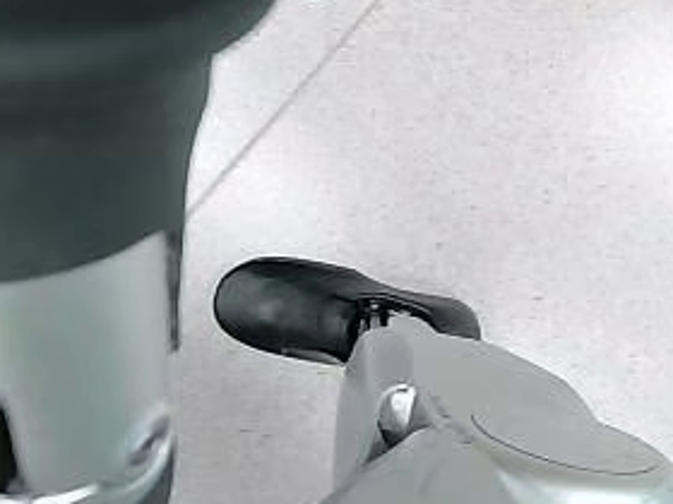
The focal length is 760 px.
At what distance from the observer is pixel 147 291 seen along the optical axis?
0.075m

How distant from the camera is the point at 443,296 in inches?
24.06

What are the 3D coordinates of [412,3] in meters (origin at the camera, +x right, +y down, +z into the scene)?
(0.063, -0.207, 0.609)

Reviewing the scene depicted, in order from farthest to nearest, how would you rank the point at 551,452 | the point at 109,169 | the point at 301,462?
the point at 301,462 > the point at 551,452 > the point at 109,169

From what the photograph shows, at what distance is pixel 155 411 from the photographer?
85 mm

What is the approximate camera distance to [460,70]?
60.9 centimetres

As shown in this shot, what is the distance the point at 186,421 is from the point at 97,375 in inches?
21.55

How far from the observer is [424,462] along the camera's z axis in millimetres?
214

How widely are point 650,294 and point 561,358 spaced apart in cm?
9.2

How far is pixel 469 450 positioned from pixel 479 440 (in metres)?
0.045

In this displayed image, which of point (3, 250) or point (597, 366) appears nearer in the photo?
point (3, 250)

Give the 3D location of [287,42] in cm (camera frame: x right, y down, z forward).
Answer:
(-4.0, -17.1, 61.0)

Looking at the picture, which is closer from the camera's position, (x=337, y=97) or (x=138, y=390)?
(x=138, y=390)

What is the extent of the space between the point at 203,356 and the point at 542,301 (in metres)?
0.269

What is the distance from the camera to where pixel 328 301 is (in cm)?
56.4

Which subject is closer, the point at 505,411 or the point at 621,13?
the point at 505,411

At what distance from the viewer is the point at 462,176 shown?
24.00 inches

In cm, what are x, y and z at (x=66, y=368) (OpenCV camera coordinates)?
(-2.4, 1.0, 7.5)

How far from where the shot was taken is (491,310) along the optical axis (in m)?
0.610

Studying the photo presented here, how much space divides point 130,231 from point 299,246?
1.777 feet

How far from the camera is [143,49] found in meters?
0.060

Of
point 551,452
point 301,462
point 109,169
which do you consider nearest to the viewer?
point 109,169

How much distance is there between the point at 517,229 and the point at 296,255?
0.591 ft
